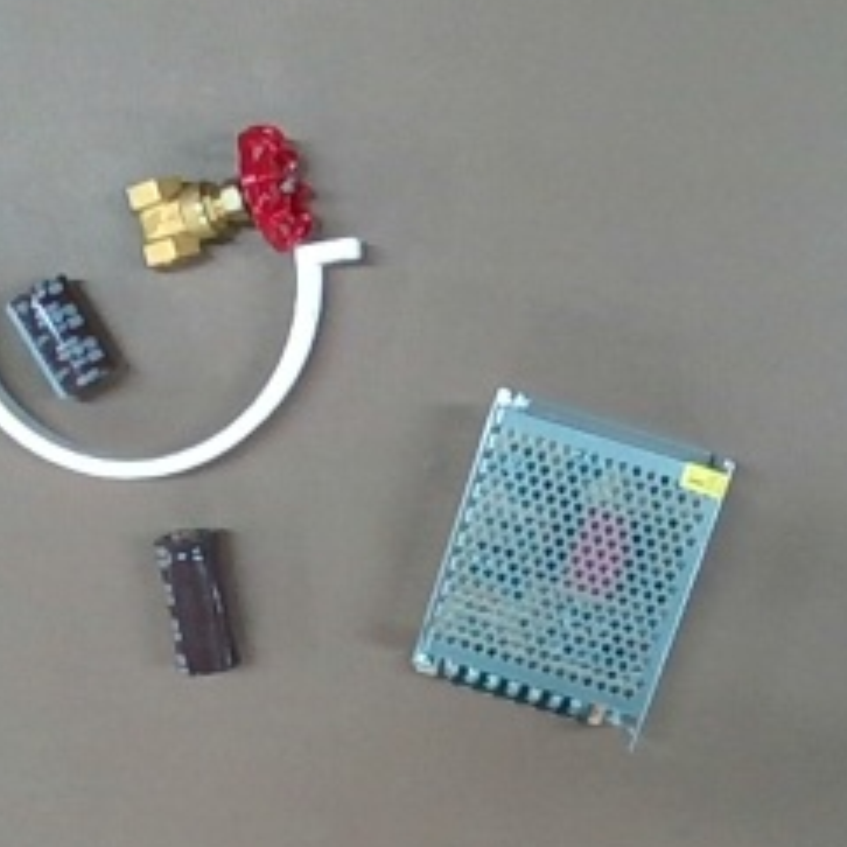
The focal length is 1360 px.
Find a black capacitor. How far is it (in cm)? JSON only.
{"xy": [64, 334], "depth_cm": 57.4}
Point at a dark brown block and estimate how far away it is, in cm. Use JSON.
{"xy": [204, 600], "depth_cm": 59.7}
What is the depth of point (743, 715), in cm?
61.1
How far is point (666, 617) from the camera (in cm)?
56.7
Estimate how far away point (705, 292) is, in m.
0.577
